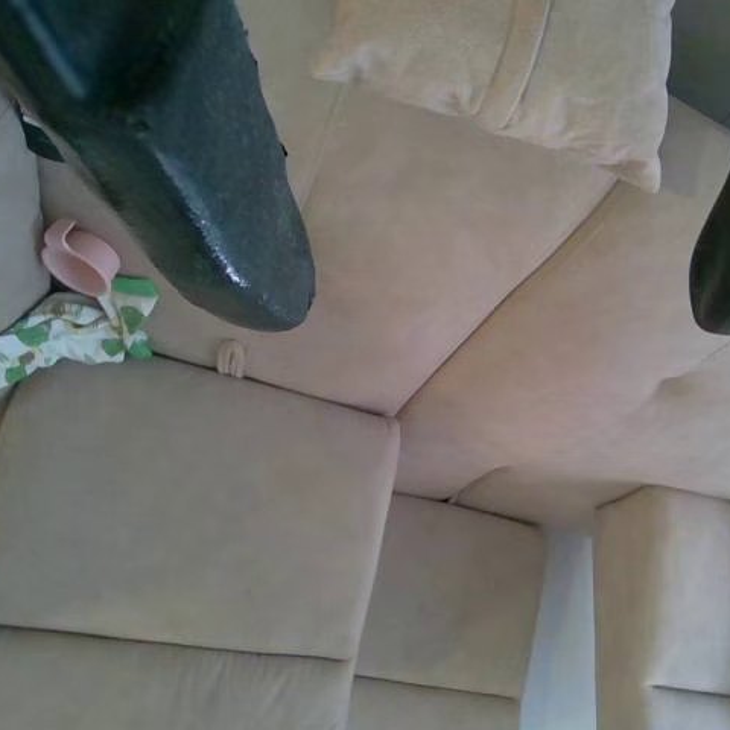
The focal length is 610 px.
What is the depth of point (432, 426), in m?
1.06
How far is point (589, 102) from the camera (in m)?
0.42
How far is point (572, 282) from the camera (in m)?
0.74
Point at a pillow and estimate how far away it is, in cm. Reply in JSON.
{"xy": [564, 75], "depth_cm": 40.3}
